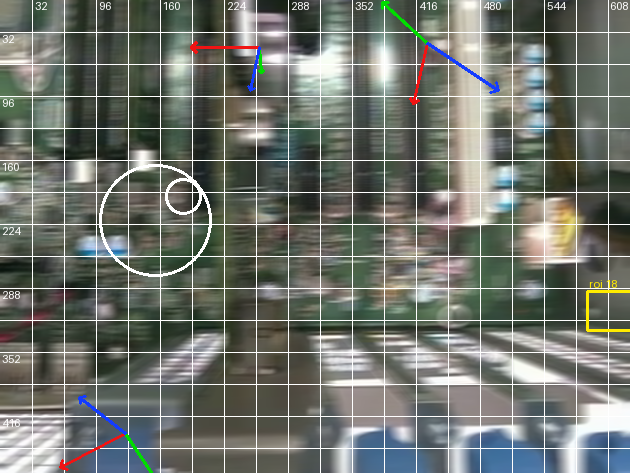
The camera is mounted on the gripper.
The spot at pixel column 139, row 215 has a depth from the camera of 20.4 centimetres.
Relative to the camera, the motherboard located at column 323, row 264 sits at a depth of 20.7 centimetres.
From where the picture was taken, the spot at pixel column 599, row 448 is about 9.4 centimetres away.
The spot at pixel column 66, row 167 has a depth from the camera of 18.6 centimetres.
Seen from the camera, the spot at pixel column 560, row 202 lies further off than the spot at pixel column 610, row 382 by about 7.3 centimetres.
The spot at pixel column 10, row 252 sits 20.1 centimetres from the camera.
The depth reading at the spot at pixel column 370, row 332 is 20.1 centimetres.
